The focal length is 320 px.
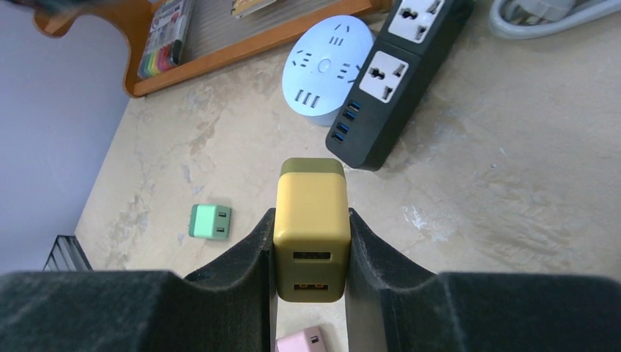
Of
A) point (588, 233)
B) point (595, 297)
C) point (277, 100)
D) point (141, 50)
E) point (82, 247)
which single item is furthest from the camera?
point (82, 247)

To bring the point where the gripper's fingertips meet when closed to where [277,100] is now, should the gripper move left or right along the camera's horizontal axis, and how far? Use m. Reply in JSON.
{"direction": "left", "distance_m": 0.045}

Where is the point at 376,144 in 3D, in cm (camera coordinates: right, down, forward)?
(4.9, -3.1, 26.3)

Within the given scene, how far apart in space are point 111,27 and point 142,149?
0.822 feet

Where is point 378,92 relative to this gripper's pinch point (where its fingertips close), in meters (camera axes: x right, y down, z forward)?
(0.052, -0.088, 0.110)

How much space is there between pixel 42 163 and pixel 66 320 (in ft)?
2.491

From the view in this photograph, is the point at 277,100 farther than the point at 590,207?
Yes

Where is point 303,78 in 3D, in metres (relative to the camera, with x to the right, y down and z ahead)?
(-0.013, -0.106, 0.330)

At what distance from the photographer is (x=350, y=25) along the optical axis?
1.016 feet

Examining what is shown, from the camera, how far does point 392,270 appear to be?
7.8cm

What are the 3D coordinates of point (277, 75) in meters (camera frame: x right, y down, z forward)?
(-0.049, -0.133, 0.398)

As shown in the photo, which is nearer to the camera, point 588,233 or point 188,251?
point 588,233

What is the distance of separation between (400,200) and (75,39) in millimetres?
641

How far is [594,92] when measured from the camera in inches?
8.43

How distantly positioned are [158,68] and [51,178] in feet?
1.110

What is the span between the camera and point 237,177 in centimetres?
40.1

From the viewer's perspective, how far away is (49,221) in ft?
2.130

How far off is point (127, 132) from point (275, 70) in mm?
380

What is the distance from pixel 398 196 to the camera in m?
0.278

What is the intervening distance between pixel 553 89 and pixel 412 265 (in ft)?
0.739

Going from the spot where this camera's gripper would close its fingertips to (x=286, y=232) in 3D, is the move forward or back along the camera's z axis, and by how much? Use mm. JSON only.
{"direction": "back", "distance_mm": 43}

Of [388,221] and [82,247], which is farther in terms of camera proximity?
[82,247]

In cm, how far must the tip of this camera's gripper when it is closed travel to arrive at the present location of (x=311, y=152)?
19.8

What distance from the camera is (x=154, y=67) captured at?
0.518 metres

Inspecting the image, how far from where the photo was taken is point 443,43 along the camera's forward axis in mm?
243

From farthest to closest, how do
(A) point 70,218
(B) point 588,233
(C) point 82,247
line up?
(A) point 70,218
(C) point 82,247
(B) point 588,233

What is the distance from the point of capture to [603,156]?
205 mm
